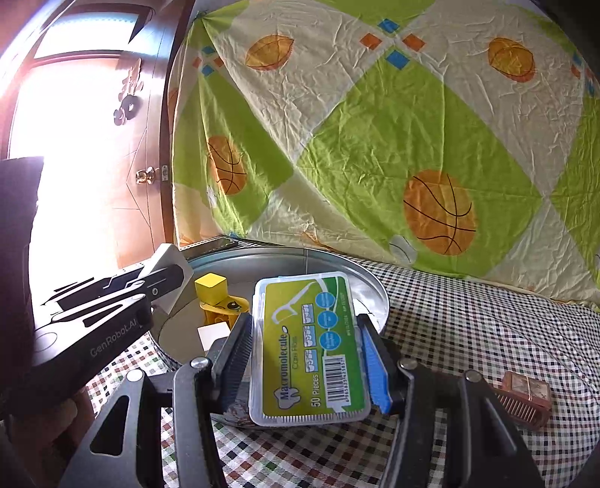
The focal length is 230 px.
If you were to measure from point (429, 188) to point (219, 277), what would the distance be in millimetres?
378

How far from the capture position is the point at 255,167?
52.0cm

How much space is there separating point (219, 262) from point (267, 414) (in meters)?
0.292

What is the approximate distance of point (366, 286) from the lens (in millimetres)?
287

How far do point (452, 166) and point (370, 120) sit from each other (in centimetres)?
17.4

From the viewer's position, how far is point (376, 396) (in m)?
0.075

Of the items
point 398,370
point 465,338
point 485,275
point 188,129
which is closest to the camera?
point 398,370

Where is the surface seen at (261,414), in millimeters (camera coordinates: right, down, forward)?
(-17, 65, 79)

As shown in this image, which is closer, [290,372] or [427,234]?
[290,372]

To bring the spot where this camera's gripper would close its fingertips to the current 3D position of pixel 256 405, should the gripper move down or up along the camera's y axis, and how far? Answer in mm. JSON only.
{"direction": "down", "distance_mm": 25}

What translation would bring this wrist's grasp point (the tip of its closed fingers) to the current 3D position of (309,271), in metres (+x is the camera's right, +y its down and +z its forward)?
(0.009, -0.015, 0.240)

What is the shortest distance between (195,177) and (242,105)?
0.263 metres

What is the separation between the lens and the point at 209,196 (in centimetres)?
61.4

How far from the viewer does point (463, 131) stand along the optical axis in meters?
0.292

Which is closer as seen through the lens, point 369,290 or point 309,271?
point 369,290

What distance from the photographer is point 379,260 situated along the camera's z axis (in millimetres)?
484

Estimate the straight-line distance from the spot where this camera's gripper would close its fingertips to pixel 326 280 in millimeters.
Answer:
29

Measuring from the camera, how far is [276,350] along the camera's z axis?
0.097 meters

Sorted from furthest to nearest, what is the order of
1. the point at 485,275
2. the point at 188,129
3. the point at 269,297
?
1. the point at 188,129
2. the point at 485,275
3. the point at 269,297

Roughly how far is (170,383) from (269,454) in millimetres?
116

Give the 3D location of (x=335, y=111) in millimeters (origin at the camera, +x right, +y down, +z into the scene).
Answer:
(65, -291, 387)

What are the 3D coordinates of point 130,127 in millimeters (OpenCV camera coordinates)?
(-756, -576, 671)

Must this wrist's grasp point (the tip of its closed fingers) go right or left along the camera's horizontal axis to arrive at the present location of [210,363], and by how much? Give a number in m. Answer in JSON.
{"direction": "left", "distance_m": 0.035}

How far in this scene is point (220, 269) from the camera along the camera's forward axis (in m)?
0.343

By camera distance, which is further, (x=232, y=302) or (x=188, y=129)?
(x=188, y=129)

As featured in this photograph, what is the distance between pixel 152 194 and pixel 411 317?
34.02 inches

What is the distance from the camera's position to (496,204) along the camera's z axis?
305mm
